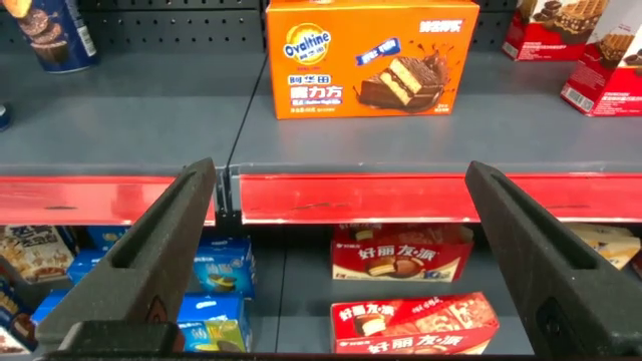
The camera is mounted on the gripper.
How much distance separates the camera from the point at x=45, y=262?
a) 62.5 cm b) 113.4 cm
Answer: a)
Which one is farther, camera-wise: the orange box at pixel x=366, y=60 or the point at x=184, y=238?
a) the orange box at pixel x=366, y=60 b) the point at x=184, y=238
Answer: a)
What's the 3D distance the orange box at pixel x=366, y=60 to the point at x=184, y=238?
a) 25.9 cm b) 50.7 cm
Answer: a)
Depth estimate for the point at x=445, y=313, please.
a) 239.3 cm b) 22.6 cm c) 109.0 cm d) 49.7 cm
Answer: d)
